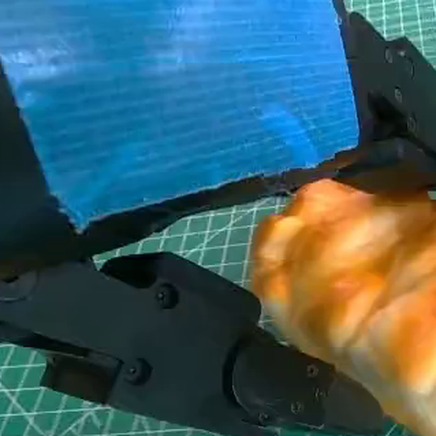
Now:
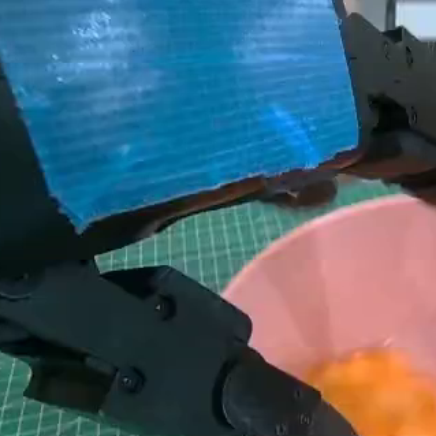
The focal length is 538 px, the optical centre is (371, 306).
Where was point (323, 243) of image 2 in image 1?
out of view
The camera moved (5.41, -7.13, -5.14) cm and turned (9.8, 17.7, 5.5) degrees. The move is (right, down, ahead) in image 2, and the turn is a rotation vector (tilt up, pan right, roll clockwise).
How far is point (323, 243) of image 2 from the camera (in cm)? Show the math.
Match in image 1: out of view, so can't triangulate
Estimated depth ~ 24.3 cm
